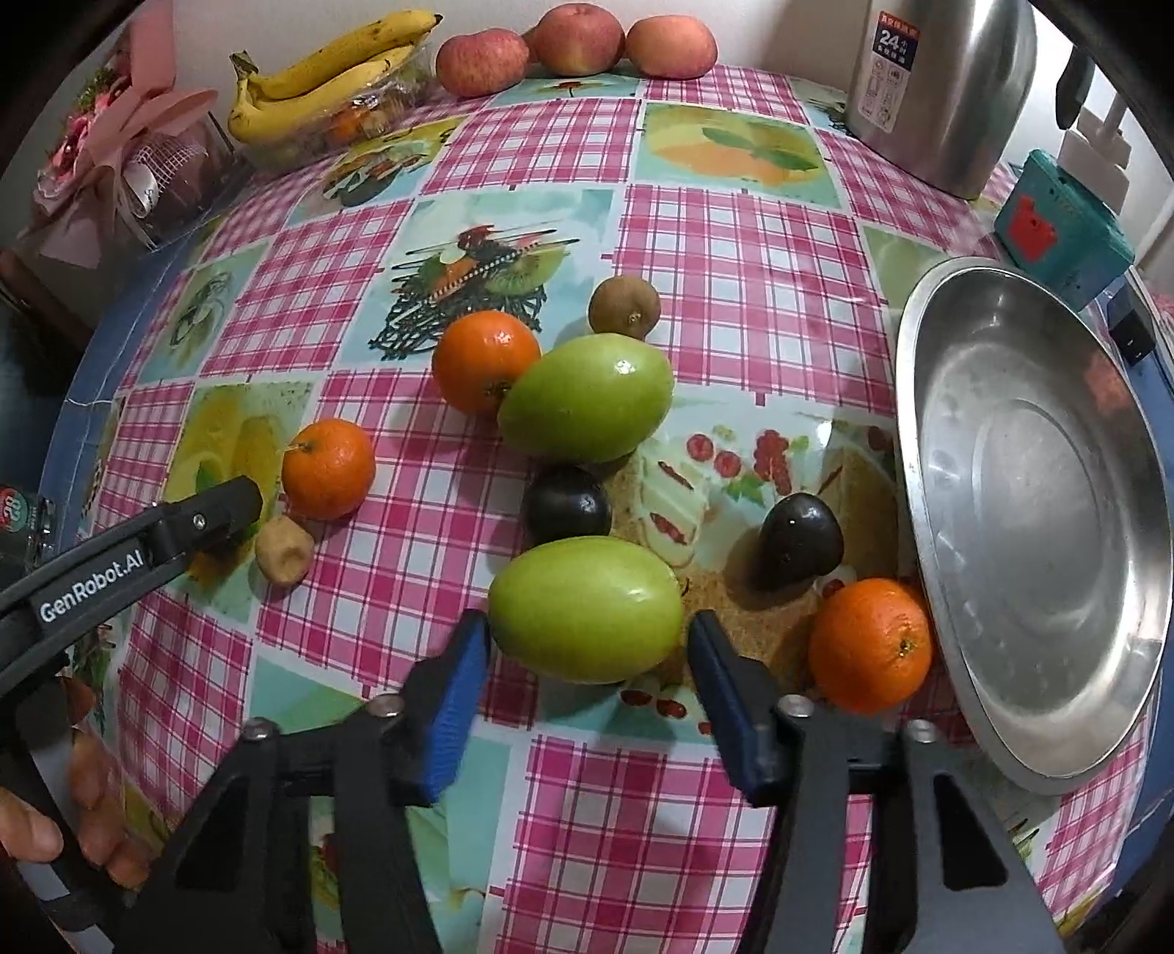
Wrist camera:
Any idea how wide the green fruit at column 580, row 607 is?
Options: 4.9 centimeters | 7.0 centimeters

4.9 centimeters

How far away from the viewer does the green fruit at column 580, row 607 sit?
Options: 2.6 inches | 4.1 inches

4.1 inches

